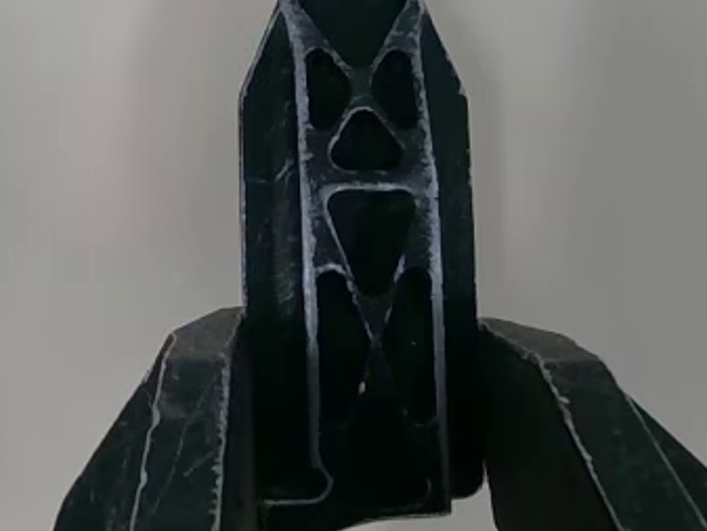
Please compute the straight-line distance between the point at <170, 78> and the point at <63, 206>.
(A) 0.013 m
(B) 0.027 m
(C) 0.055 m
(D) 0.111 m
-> B
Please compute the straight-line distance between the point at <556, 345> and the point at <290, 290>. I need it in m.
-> 0.027 m.
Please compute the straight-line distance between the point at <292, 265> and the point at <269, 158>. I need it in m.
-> 0.012 m.
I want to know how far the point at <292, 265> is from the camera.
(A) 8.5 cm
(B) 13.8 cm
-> A
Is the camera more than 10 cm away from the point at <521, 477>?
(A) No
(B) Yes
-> A
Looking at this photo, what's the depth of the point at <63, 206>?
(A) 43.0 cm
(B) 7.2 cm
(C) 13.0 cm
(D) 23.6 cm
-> C
